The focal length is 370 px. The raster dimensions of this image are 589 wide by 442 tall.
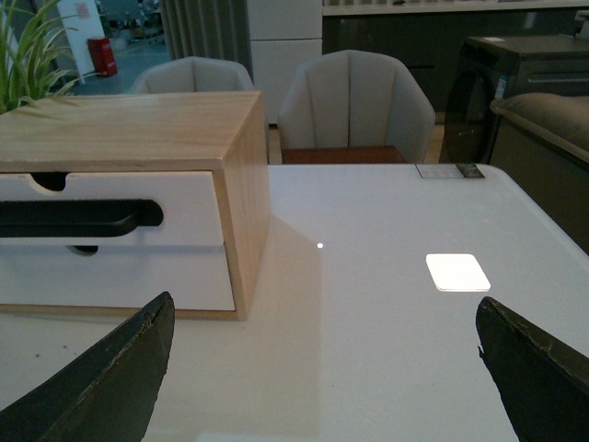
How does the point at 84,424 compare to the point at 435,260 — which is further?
the point at 435,260

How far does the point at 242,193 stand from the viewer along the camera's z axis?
1.340 ft

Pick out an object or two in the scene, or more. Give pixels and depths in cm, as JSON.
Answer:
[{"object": "cabinet", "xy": [138, 130], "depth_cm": 41.2}]

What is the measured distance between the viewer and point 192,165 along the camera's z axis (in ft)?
1.096

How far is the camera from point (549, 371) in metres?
0.074

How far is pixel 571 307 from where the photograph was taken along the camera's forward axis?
475 mm

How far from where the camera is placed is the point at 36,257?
0.404 metres

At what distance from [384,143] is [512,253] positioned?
763mm

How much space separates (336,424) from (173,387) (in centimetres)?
17.1

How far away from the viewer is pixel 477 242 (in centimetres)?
60.2

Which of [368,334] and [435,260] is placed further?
[435,260]

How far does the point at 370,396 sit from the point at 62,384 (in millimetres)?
359

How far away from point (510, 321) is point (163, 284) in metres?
0.388

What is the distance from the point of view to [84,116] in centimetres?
48.5

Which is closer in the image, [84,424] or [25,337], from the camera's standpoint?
[84,424]

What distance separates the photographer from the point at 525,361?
0.080 meters

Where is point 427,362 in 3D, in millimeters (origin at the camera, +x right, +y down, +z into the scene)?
(148, 153, 405)

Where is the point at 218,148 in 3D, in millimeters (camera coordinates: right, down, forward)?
(-73, -73, 351)
